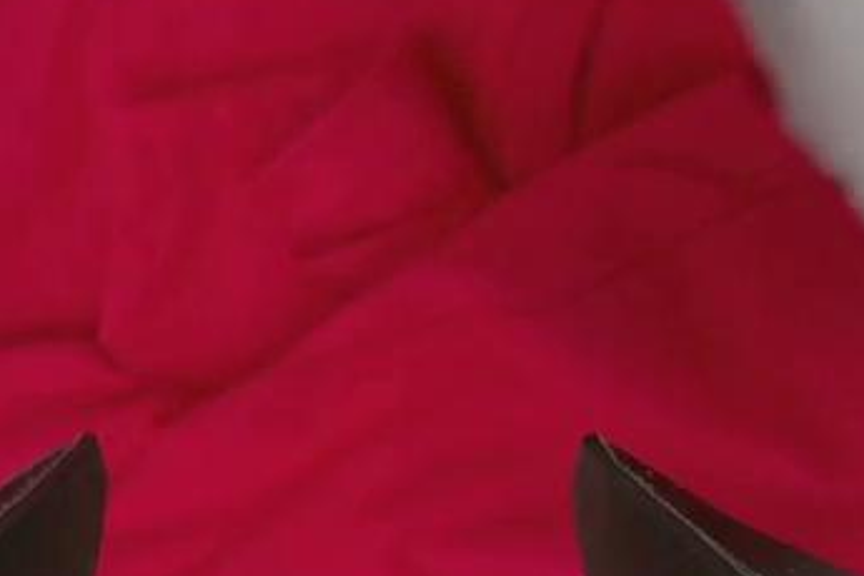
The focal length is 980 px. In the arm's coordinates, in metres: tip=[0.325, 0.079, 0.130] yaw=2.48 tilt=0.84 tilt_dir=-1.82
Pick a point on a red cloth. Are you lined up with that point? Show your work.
Red cloth: at (261, 108)
Spot straight below the gripper: (505, 372)
Error right in the image ≈ -0.069 m
Error up in the image ≈ 0.067 m
Image right, in the arm's axes = (cos(yaw), sin(yaw)) = (cos(2.48), sin(2.48)) = (-0.789, 0.614)
Image up, in the arm's axes = (-sin(yaw), cos(yaw)) = (-0.614, -0.789)
Move = error right × image right + error up × image up = -0.069 × (-0.789, 0.614) + 0.067 × (-0.614, -0.789) = (0.013, -0.095) m
Target = tip + move = (0.325, 0.079) + (0.013, -0.095) = (0.338, -0.016) m
Length of the move = √(0.013² + (-0.095)²) = 0.096 m
Lined up (within 0.02 m)? 0.096 ≥ 0.02, so no
